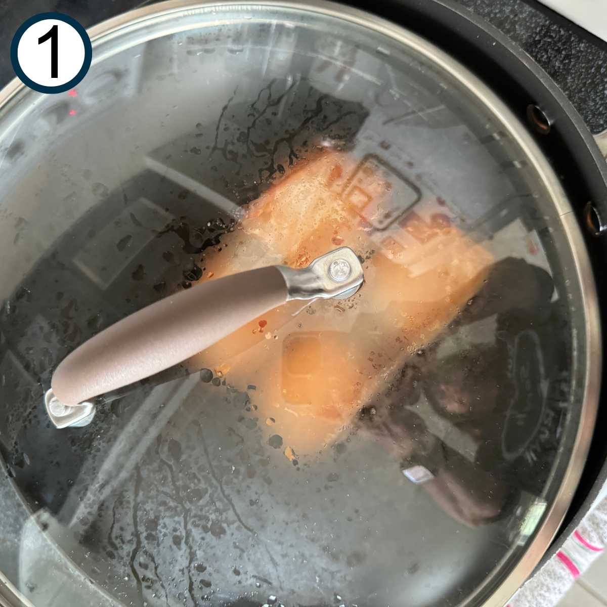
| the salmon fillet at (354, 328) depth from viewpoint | 385 mm. |
